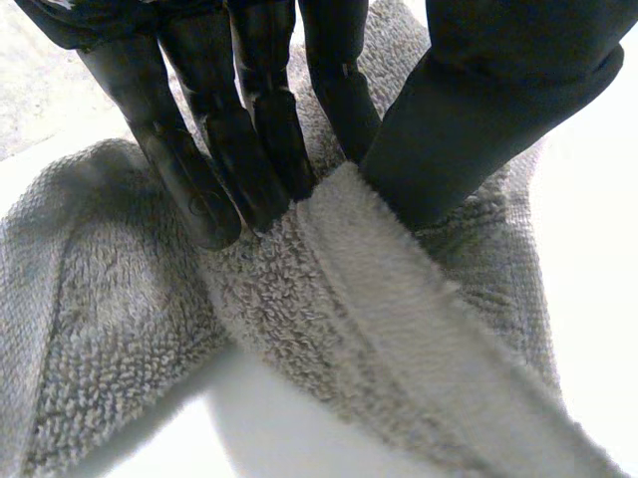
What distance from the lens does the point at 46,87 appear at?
1.963 feet

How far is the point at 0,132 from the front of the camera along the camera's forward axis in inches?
23.17

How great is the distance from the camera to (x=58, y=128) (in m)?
0.625

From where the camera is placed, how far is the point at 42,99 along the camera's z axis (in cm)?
60.1

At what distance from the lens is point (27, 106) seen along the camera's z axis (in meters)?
0.594

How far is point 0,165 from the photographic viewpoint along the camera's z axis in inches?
22.21

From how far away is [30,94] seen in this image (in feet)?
1.939
